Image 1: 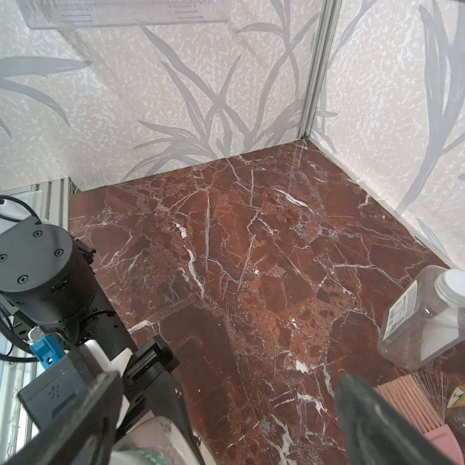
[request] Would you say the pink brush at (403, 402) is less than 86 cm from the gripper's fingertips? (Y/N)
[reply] Y
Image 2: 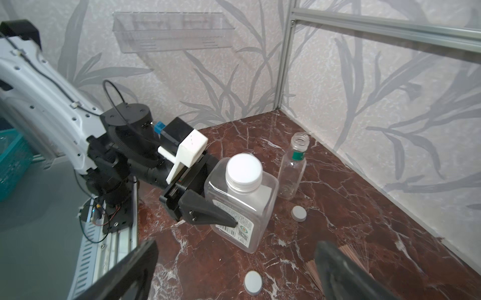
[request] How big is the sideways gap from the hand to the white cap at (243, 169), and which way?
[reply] Right: 0.7 cm
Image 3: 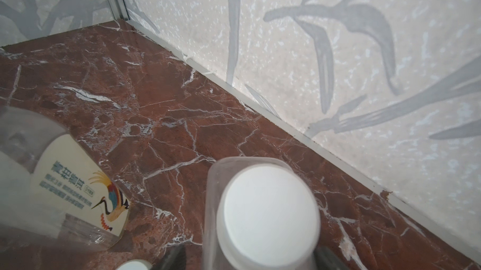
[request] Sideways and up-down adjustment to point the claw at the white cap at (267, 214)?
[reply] Right: 0.7 cm and up: 3.8 cm
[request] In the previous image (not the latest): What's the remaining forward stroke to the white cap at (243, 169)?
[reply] 8.8 cm
